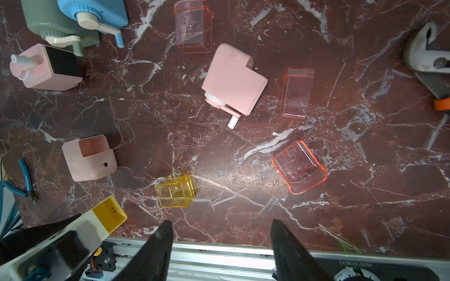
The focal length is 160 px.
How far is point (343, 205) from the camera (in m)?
0.25
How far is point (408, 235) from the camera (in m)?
0.23
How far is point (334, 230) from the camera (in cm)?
25.9
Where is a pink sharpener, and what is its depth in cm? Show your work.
Pixel: (233, 86)
Edges: (207, 74), (256, 101)
Size in pixels = sqrt((256 - 207)**2 + (101 - 74)**2) = 56 px
True size ~ 7.4 cm
Depth = focal length * true size / size in pixels = 160 * 7.4 / 56 = 21.1 cm
